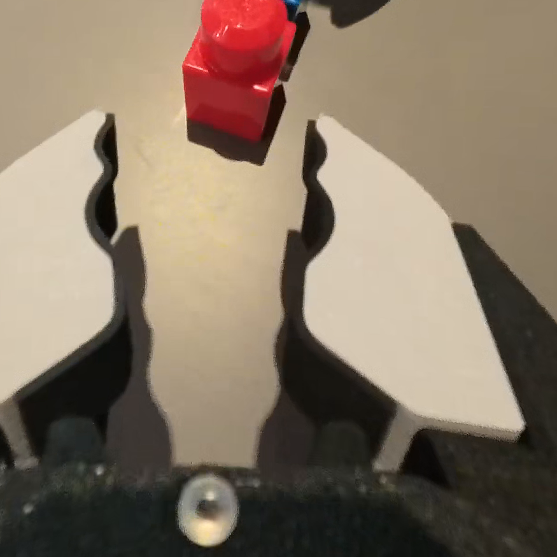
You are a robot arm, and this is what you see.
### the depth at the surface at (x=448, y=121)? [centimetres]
Approx. 20.9 centimetres.

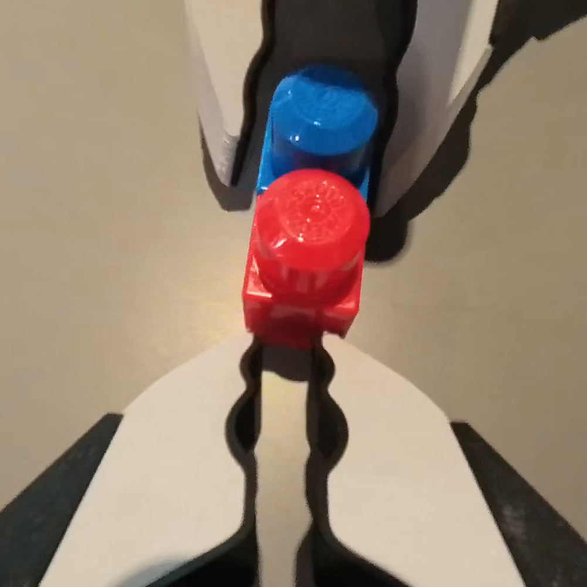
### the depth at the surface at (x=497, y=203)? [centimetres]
Approx. 18.8 centimetres.

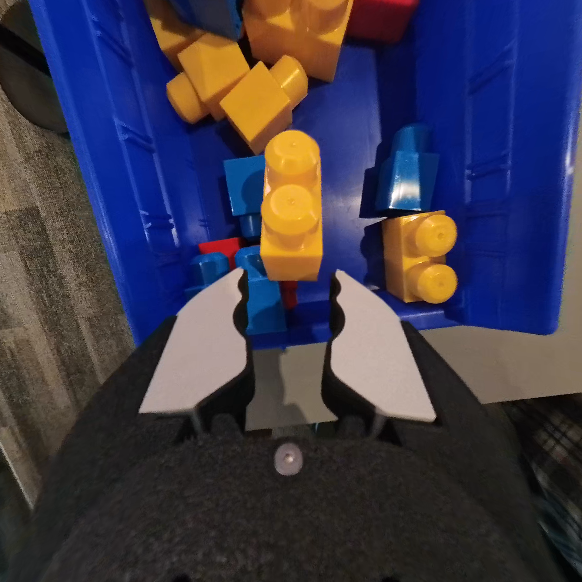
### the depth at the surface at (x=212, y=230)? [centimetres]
Approx. 21.5 centimetres.

